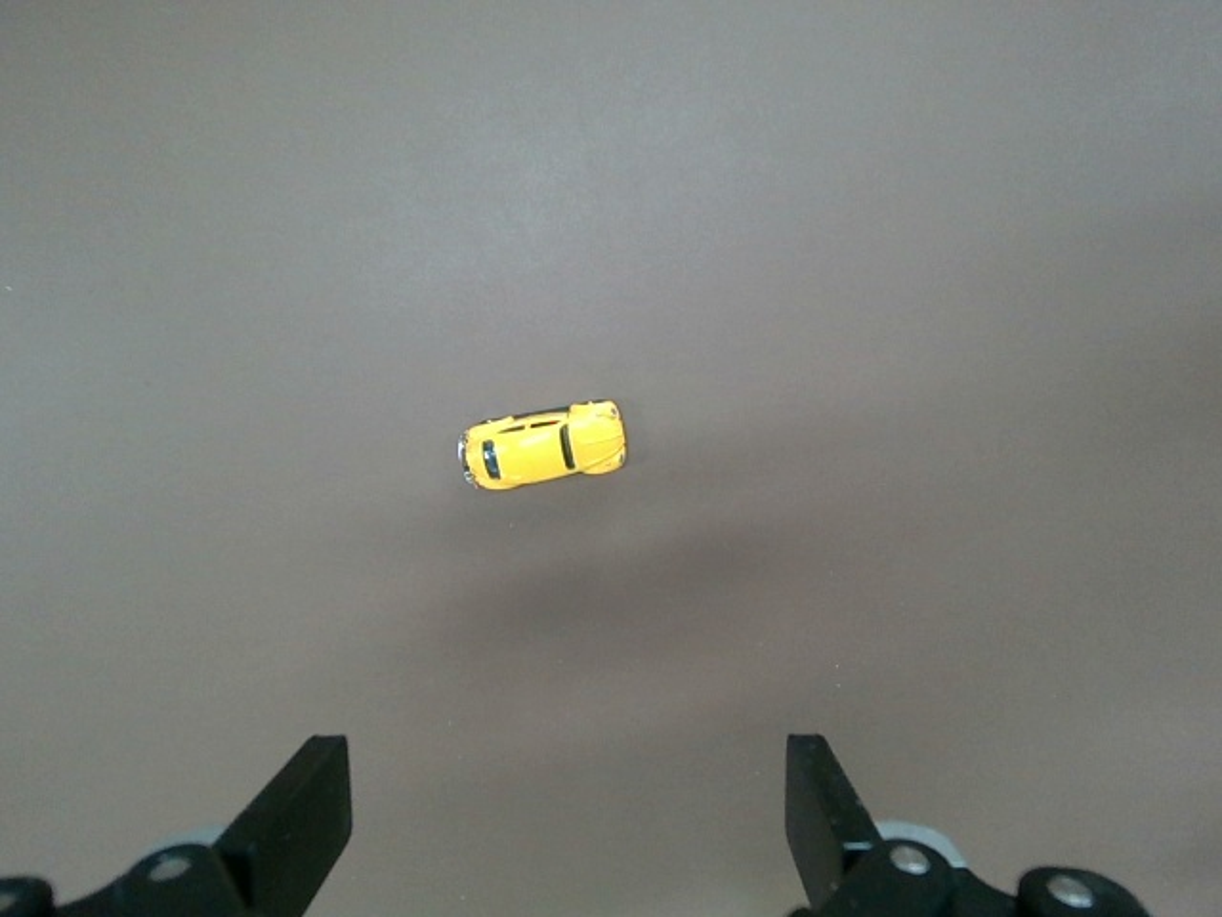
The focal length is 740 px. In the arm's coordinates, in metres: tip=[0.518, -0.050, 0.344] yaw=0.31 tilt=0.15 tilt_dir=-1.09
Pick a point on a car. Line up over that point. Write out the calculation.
Car: pixel (516, 449)
Going straight down, the gripper lands at: (587, 449)
Error right in the picture ≈ -0.045 m
Error up in the picture ≈ 0.002 m
Picture right, in the arm's axes = (cos(yaw), sin(yaw)) = (cos(0.31), sin(0.31)) = (0.952, 0.305)
Picture up, in the arm's axes = (-sin(yaw), cos(yaw)) = (-0.305, 0.952)
Move = error right × picture right + error up × picture up = -0.045 × (0.952, 0.305) + 0.002 × (-0.305, 0.952) = (-0.043, -0.012) m
Goal = tip + move = (0.518, -0.050) + (-0.043, -0.012) = (0.475, -0.062) m
Distance to move = √((-0.043)² + (-0.012)²) = 0.045 m
Lined up already (within 0.02 m)? 0.045 ≥ 0.02, so no
